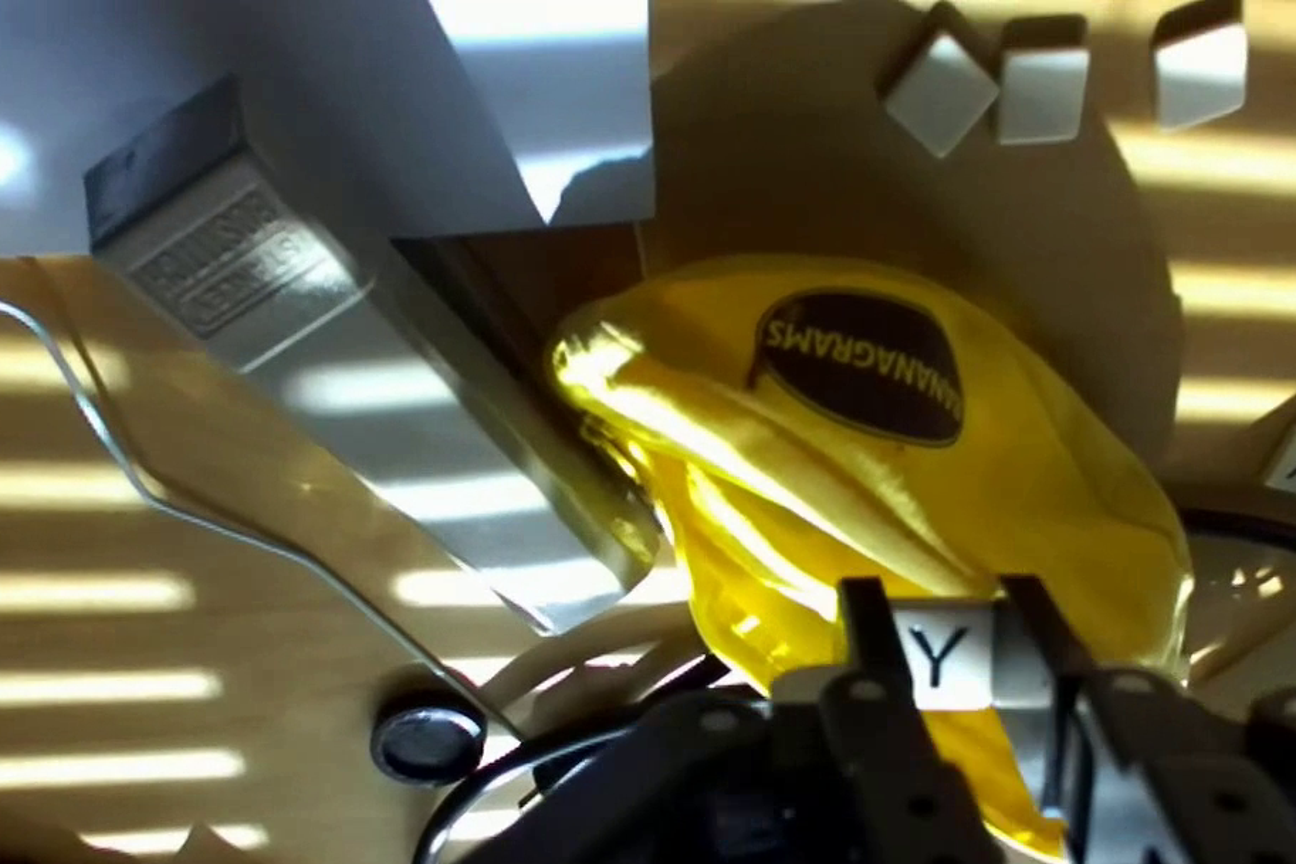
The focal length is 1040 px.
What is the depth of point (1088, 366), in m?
0.265
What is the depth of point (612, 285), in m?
0.231
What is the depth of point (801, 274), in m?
0.216
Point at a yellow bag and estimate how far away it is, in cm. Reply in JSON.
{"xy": [848, 434], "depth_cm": 20.8}
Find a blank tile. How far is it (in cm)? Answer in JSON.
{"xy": [943, 94], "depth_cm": 21.7}
